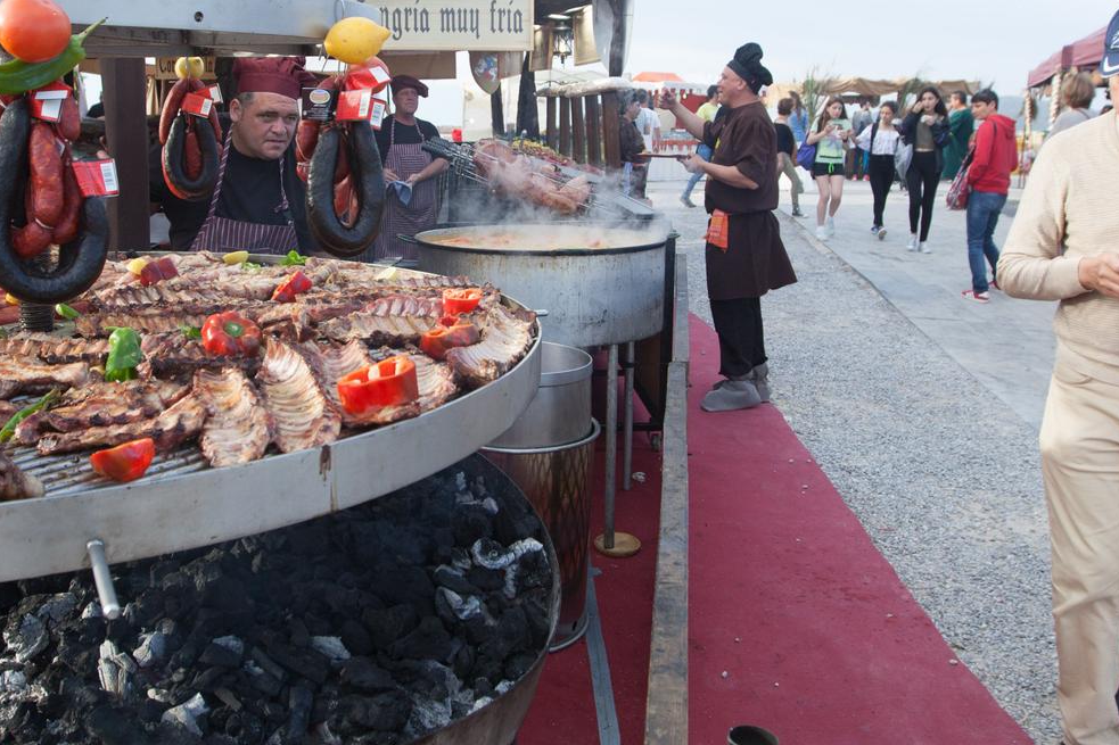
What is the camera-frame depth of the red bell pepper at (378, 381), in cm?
198.0
